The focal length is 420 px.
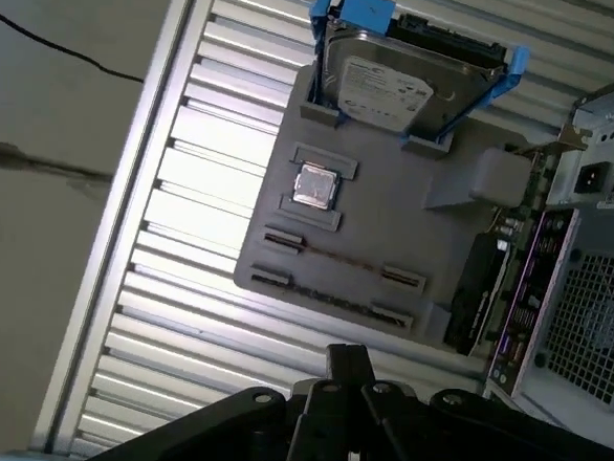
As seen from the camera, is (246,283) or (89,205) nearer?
(246,283)

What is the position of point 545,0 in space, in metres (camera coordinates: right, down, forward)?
(0.217, -0.210, 0.367)

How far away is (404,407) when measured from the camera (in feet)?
0.328

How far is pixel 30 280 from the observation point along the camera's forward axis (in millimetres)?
1179

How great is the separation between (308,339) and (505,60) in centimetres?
26.9

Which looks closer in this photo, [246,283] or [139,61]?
[246,283]

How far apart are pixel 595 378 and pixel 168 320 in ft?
1.085

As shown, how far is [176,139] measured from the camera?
1.242 feet

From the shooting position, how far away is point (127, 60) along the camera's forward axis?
1.169 m

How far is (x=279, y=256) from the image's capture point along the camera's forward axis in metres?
0.363

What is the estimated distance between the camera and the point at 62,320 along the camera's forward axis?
1174mm

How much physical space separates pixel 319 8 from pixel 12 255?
129.3 cm

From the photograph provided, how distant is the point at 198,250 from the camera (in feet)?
1.233

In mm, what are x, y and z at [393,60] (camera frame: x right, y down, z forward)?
(49, -97, 233)

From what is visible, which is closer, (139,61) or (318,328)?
(318,328)

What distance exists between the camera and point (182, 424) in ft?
0.302

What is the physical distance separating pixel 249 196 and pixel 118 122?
962 mm
